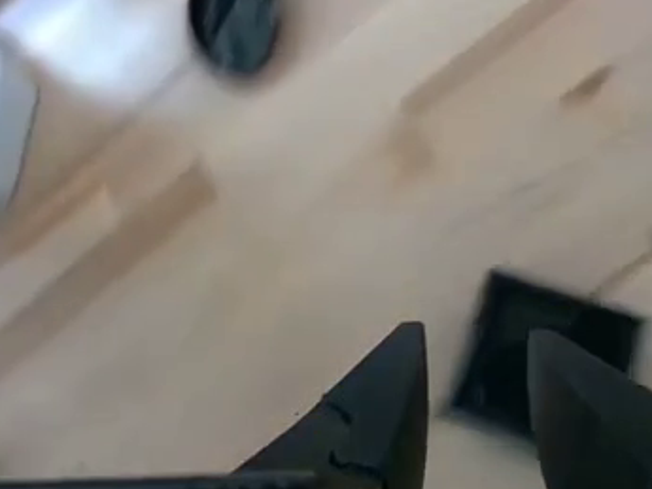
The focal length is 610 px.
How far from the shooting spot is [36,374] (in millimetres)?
343

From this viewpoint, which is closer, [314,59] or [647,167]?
[647,167]

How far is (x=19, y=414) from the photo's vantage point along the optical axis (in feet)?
1.131

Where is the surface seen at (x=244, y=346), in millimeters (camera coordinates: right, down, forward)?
(-36, 47, 292)

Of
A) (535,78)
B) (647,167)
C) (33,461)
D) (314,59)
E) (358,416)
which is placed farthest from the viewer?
(33,461)

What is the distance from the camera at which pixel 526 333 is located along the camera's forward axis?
0.225 metres

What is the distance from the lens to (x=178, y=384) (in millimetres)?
305

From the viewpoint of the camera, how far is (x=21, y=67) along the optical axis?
0.371m

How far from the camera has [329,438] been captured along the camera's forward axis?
66mm

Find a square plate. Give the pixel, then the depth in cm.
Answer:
[516, 325], 22.7 cm

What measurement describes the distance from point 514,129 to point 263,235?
0.125 m

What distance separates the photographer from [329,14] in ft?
0.968

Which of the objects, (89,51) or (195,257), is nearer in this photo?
(195,257)

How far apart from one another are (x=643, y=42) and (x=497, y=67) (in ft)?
0.196

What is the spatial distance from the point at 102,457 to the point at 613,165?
0.903ft

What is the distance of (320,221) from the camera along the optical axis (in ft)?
0.930

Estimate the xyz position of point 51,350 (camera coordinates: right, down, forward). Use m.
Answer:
(-0.139, 0.055, 0.341)

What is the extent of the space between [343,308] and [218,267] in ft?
0.223
